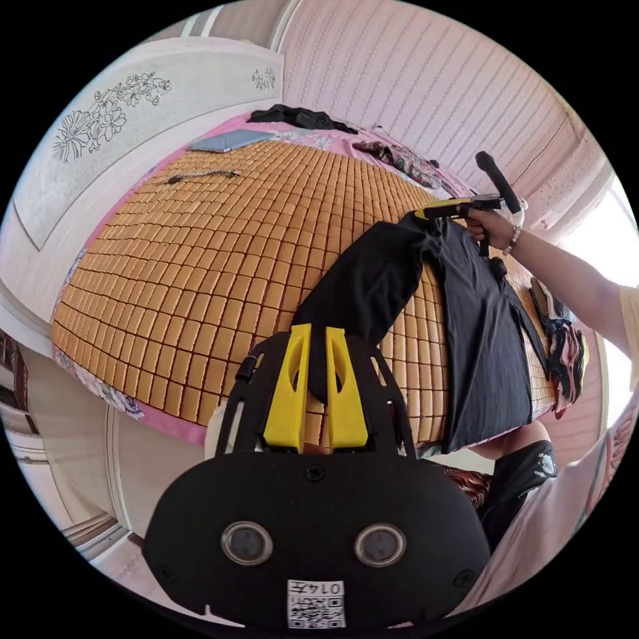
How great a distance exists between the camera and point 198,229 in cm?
27.6

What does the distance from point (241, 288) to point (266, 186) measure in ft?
0.98

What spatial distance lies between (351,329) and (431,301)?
7.75 inches

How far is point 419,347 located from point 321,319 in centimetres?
16.9

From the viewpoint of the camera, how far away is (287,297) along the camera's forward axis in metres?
0.27

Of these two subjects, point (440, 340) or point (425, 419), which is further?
point (440, 340)

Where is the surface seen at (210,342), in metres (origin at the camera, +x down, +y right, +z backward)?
(0.021, -0.142, -0.216)

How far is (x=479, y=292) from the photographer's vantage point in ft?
1.33

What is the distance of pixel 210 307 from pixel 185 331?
0.05 m

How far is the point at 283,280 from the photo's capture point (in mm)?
274

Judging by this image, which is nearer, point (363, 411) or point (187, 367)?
point (363, 411)

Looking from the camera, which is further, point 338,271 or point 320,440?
point 338,271

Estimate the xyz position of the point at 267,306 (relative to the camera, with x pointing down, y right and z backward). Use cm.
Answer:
(-2.7, -7.3, -25.3)

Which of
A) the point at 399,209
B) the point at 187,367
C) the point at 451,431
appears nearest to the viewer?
the point at 187,367

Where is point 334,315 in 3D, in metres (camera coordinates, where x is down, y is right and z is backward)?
(-0.015, 0.019, -0.263)

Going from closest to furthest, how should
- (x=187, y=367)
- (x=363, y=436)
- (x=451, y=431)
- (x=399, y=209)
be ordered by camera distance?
1. (x=363, y=436)
2. (x=187, y=367)
3. (x=451, y=431)
4. (x=399, y=209)

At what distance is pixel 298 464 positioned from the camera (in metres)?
0.05

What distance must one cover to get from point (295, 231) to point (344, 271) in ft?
0.40

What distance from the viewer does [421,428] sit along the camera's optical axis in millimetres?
235

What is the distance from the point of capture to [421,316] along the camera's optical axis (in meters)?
0.31

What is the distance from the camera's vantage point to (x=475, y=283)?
0.42m

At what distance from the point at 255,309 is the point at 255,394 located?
19.0 centimetres

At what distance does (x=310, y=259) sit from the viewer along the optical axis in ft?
0.99
